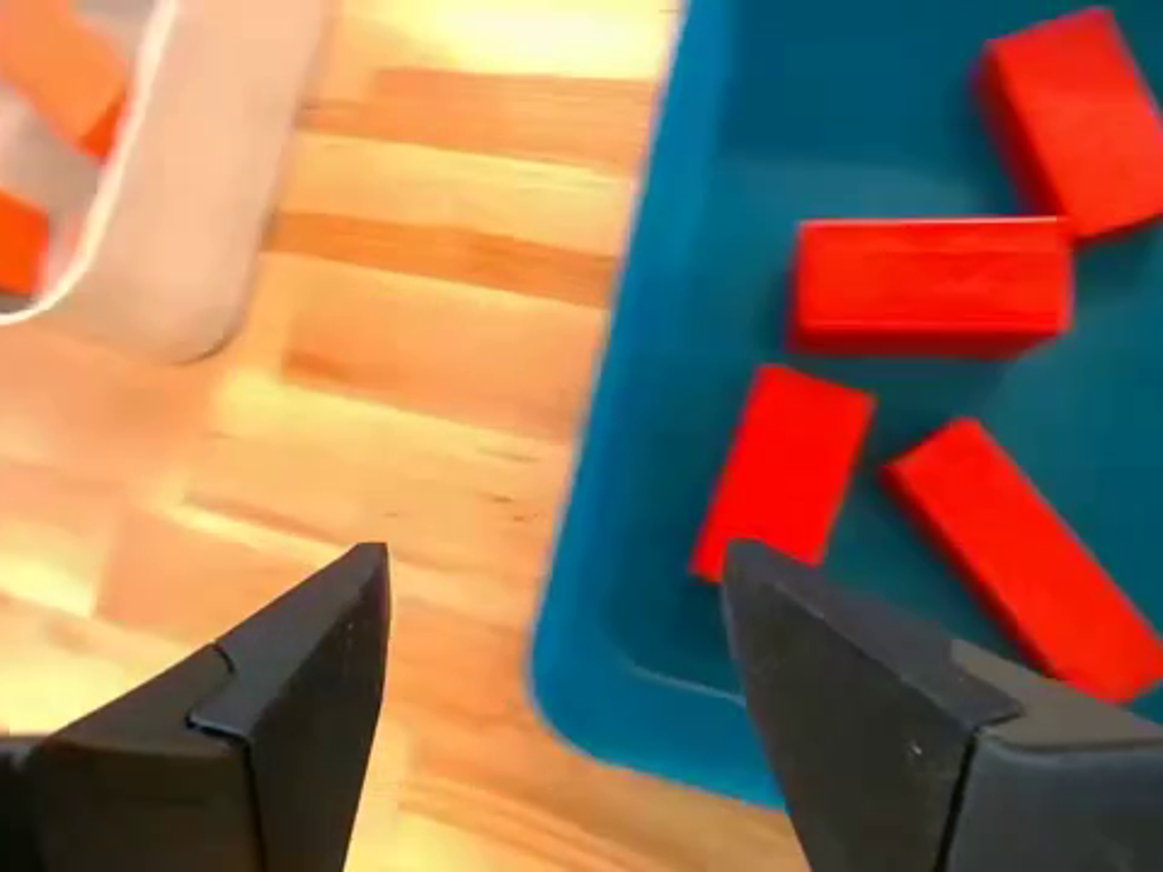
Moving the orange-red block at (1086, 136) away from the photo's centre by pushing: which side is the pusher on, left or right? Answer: left
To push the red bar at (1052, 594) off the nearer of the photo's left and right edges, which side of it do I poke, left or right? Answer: left
